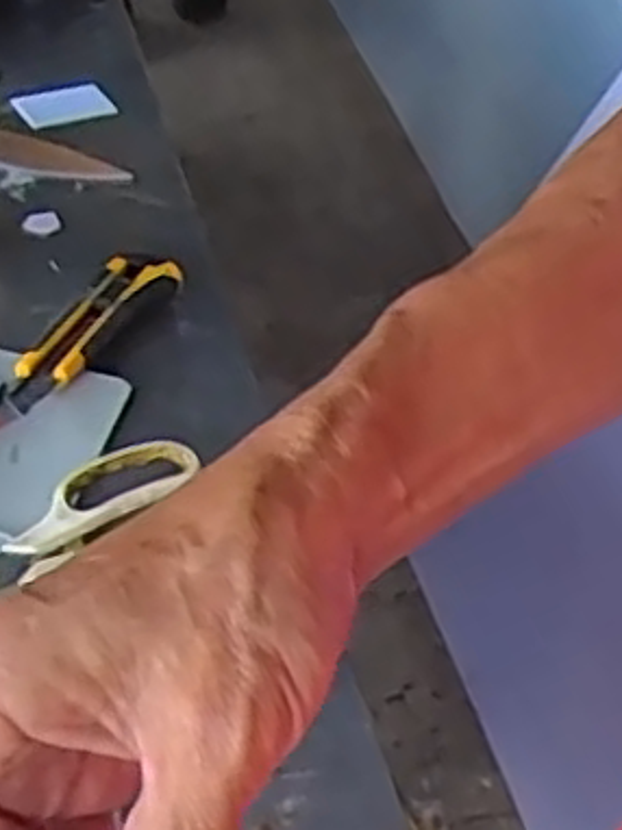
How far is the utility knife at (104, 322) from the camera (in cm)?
69.7
